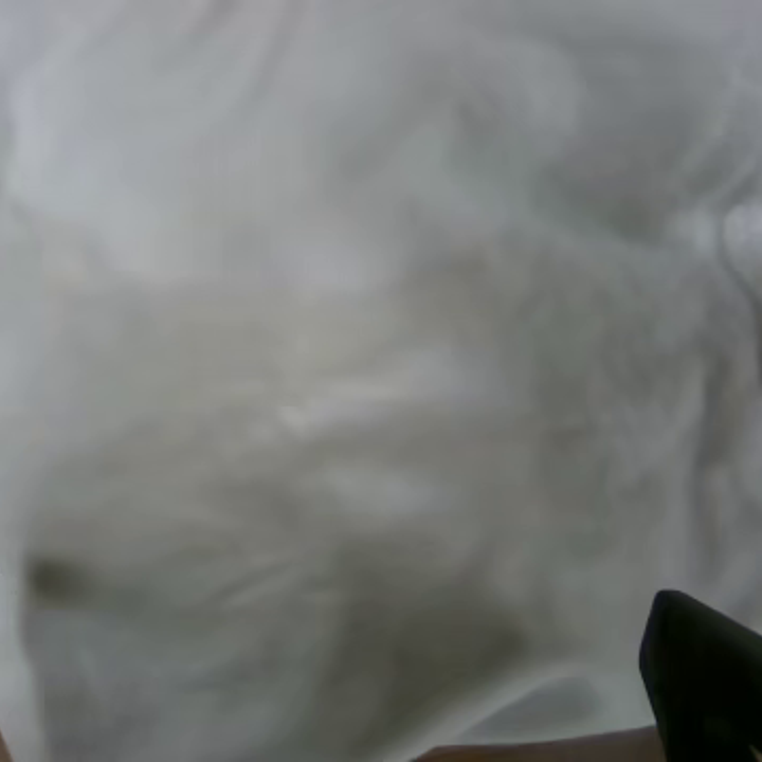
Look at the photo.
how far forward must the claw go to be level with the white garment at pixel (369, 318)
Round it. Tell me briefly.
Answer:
0.07 m from the fingertips.
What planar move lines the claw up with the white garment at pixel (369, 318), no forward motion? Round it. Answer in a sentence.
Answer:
Shift it 0.01 m to the right and 0.02 m up.
